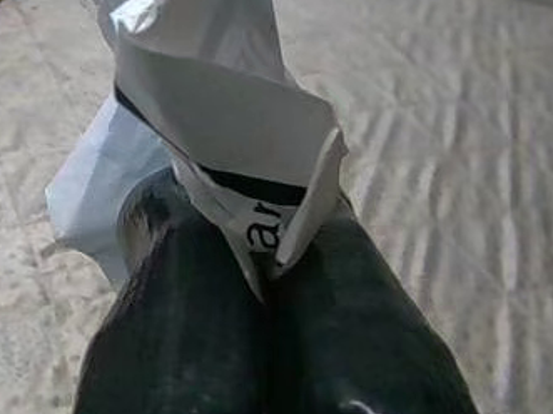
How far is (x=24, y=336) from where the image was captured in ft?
1.584

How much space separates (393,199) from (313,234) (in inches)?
24.19

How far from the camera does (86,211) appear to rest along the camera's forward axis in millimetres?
103

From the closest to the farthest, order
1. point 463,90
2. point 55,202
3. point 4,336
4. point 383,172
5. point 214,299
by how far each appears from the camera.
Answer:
point 214,299
point 55,202
point 4,336
point 383,172
point 463,90

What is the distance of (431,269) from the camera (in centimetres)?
61.3

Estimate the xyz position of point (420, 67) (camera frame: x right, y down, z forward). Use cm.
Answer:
(18.1, -17.9, 89.1)

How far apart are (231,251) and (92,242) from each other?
0.147ft

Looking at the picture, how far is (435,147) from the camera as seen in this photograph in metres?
0.757

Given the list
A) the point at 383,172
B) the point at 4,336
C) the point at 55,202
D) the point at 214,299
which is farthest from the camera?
the point at 383,172

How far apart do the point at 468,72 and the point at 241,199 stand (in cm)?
88.3

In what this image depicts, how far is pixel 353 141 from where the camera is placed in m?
0.742

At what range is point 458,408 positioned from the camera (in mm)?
65

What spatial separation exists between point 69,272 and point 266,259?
0.495 metres

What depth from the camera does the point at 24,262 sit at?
536mm

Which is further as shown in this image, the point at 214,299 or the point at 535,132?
the point at 535,132

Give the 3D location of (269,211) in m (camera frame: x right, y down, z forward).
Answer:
(-0.001, 0.000, 0.069)

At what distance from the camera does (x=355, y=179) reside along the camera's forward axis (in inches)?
27.18

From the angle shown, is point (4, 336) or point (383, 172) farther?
point (383, 172)

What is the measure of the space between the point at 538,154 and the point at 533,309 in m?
0.243

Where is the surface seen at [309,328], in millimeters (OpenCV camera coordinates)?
(3, 11, 64)

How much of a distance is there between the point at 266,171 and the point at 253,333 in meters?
0.016

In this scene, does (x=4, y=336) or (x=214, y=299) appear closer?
(x=214, y=299)

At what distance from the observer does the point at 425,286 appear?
0.595 meters
